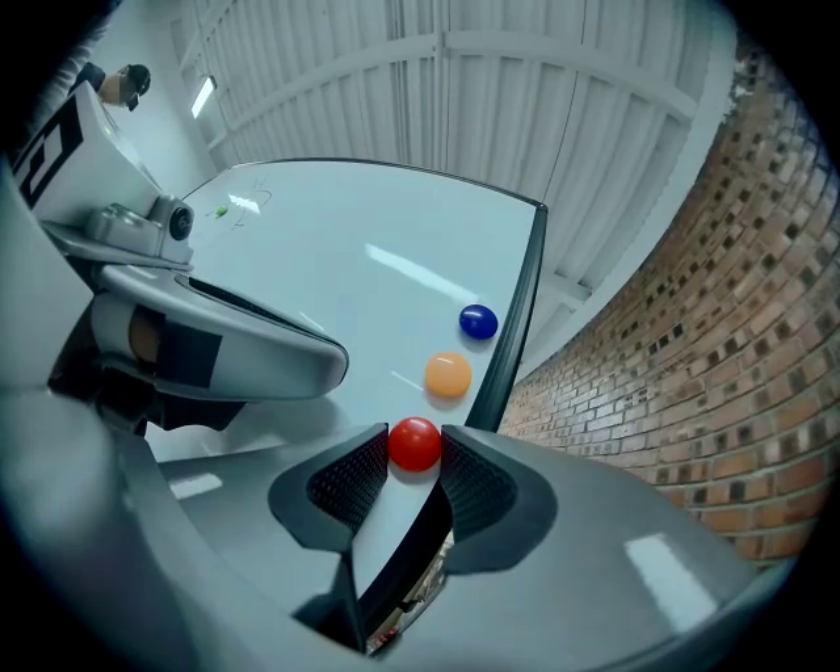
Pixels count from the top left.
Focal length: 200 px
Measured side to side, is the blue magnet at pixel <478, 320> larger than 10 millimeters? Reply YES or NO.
YES

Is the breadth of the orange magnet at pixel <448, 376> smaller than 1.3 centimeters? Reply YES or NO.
NO

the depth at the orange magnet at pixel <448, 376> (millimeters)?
approximately 119 millimeters

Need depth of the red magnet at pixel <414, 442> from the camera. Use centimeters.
approximately 10.8 centimeters

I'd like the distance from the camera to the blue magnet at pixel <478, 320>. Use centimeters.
approximately 13.8 centimeters

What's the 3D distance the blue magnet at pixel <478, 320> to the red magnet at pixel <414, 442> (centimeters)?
approximately 9.1 centimeters

